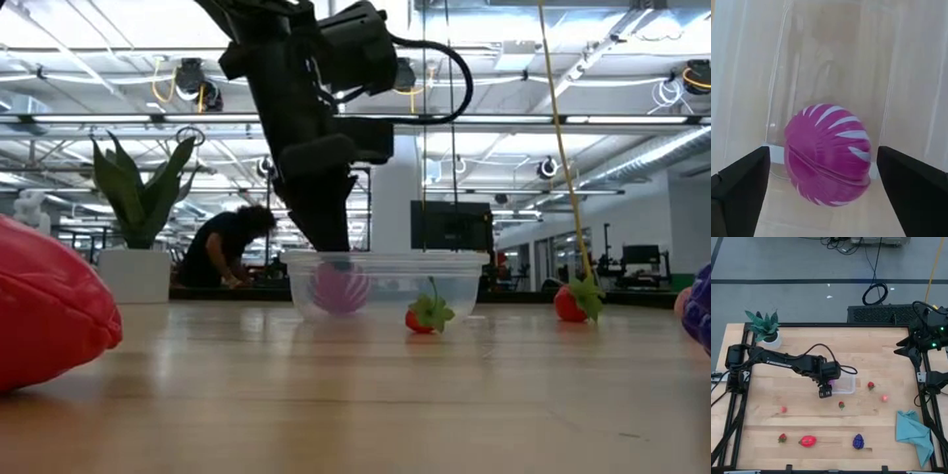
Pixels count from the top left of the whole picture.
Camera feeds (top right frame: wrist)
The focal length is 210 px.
Input: Give your best guess for how wide the magenta ball at pixel <828, 155> is. Answer in a sentence.
Output: The magenta ball at pixel <828, 155> is roughly 1.8 inches across.
Input: From the camera, how far is the magenta ball at pixel <828, 155>? Answer in a sentence.
Output: In camera coordinates, the magenta ball at pixel <828, 155> has a depth of 4.1 inches.
